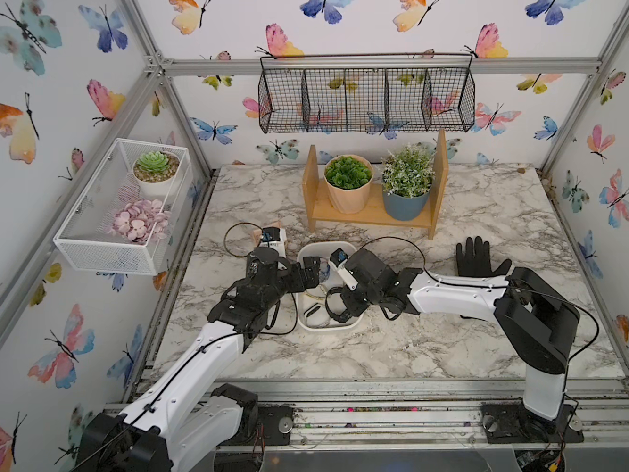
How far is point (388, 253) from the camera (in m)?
1.02
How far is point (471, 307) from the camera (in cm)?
54.4
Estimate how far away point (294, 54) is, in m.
0.96
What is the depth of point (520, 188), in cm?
118.1
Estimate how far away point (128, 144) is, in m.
0.76
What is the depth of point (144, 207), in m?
0.65
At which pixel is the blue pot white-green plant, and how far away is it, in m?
(407, 176), 0.898 m
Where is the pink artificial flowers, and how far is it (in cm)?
(142, 221), 63.4 cm
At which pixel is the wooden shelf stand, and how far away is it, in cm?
(319, 211), 102.2 cm
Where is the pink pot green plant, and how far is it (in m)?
(348, 177), 0.946 m
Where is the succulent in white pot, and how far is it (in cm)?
(154, 171), 72.5 cm
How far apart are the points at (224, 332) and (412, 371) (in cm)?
47.1
